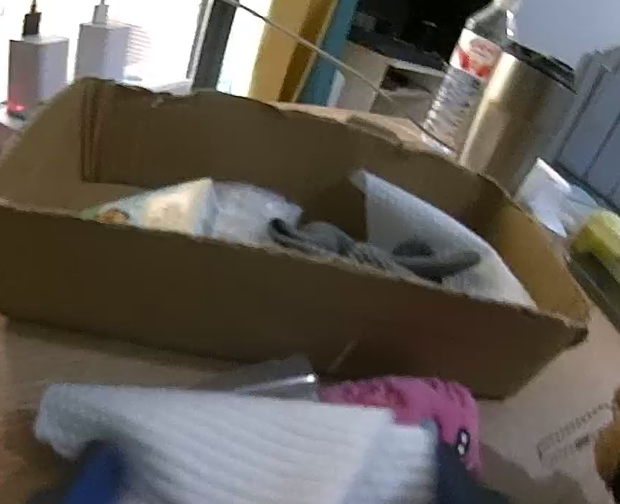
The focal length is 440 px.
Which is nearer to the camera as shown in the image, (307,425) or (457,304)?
(307,425)

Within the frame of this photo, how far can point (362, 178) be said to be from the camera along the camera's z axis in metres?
0.252

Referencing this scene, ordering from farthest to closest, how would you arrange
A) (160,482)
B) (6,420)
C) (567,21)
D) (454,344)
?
(567,21)
(454,344)
(6,420)
(160,482)

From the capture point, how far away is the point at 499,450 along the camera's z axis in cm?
18.7

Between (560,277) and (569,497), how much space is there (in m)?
0.115

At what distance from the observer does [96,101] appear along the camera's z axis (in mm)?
212

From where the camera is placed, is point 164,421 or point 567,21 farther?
point 567,21

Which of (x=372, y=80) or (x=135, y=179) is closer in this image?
(x=135, y=179)

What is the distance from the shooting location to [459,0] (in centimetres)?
156.5

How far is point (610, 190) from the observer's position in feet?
6.036

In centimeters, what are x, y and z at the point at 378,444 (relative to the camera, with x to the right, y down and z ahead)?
(1.7, 4.5, 9.7)

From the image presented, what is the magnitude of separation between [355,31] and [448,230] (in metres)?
1.330

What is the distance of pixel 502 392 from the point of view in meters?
0.207

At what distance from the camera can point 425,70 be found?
1324 mm

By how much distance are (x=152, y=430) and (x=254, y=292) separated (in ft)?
0.212

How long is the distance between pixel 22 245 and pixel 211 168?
137mm

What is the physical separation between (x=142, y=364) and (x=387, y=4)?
1.824 meters

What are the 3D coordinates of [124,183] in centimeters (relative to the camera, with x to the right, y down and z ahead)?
(-10.8, -4.4, 24.4)

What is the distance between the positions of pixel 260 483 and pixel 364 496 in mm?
25

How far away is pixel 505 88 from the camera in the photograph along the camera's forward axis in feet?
1.210

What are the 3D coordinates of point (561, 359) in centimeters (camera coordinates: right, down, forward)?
(17.8, 6.7, 26.7)

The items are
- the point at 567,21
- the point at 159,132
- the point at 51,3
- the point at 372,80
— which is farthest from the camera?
the point at 567,21

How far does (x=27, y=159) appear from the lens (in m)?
0.156
